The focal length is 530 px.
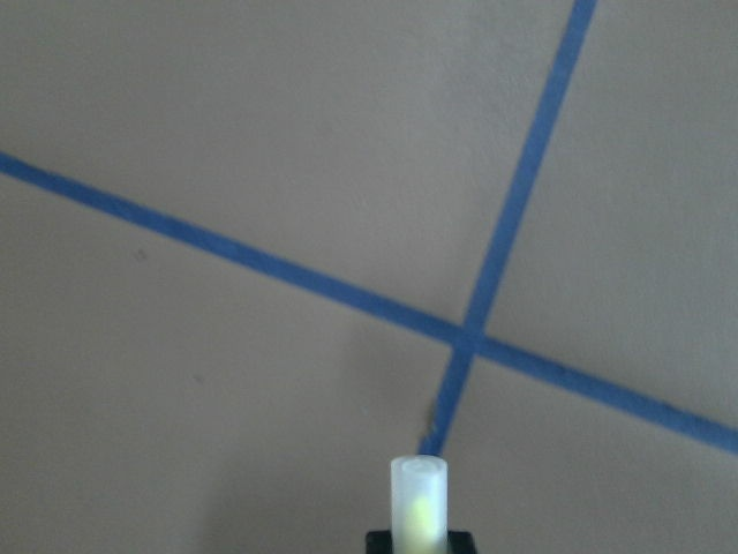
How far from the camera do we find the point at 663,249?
237 mm

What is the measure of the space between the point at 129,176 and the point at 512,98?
19.0 cm

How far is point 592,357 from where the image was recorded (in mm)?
233

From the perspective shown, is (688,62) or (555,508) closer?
(555,508)

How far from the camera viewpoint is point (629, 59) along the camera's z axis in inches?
9.85

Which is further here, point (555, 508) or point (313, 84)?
point (313, 84)

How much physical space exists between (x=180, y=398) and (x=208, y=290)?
0.051 metres

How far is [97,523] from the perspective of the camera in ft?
0.793

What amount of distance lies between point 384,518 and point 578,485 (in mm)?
84

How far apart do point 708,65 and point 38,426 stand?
0.356 meters

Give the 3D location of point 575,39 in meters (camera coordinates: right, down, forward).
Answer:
(0.098, -0.112, 0.254)

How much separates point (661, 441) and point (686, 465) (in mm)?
14

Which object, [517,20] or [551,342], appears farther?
[517,20]

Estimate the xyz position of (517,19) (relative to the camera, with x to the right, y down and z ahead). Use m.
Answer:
(0.071, -0.124, 0.258)

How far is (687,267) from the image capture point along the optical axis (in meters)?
0.235

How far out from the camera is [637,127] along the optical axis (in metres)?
0.245

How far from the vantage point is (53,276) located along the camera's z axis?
261mm

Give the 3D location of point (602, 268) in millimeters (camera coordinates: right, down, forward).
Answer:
(103, -3, 238)

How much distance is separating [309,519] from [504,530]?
3.30 inches

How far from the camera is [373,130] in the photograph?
257 mm

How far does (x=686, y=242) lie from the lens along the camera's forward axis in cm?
23.6
